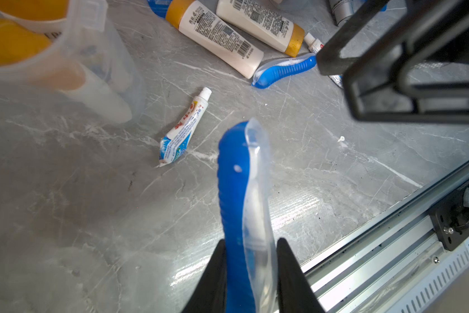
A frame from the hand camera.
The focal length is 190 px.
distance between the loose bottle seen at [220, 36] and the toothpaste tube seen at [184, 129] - 11.1 centimeters
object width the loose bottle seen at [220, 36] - 3.7 centimeters
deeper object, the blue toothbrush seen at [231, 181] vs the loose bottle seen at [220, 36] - The loose bottle
